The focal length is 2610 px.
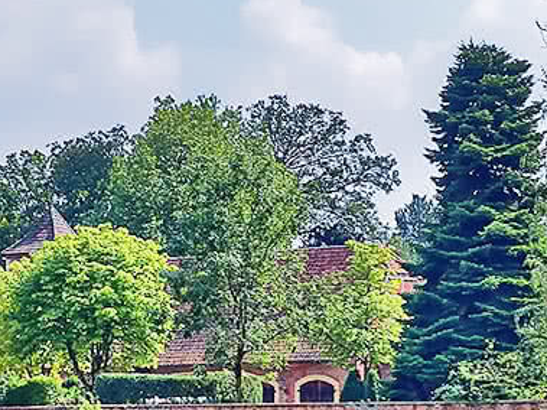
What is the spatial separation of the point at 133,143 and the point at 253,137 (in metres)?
18.6

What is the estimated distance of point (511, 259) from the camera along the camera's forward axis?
1920 inches

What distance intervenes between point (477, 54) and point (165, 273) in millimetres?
7476

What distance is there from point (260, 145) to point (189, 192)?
2055 mm

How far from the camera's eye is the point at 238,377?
4963 centimetres

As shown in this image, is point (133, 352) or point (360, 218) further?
point (360, 218)

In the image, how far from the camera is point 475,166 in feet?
162

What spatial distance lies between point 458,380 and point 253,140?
7843mm

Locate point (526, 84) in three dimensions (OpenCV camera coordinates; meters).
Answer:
(4.77, -2.28, 49.82)

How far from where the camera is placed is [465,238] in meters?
49.0

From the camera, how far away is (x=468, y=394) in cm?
4534

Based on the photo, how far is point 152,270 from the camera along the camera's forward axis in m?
49.9

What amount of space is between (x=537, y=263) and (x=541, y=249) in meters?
0.26

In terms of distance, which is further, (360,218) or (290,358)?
(360,218)

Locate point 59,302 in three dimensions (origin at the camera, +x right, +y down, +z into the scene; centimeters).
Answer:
(-400, 182, 4870)

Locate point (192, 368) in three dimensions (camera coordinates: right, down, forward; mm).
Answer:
(-1799, 3636, 57959)

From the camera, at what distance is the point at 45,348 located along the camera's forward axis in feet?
161

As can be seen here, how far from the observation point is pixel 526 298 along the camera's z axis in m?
47.9

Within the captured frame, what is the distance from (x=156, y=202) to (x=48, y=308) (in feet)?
23.6

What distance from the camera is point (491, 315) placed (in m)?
48.2
